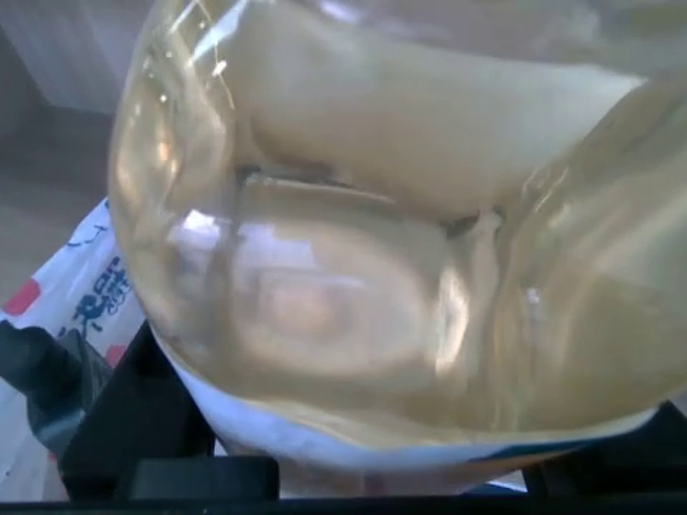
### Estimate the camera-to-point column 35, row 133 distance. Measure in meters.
Roughly 0.687 metres.

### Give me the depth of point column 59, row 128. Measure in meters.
Roughly 0.711 metres.

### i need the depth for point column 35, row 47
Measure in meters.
Roughly 0.641 metres.

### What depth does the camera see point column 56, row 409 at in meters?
Roughly 0.251 metres.

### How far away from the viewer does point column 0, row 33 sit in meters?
Roughly 0.617 metres.

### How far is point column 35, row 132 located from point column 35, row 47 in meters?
Roughly 0.123 metres.

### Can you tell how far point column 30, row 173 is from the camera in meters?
Roughly 0.619 metres.

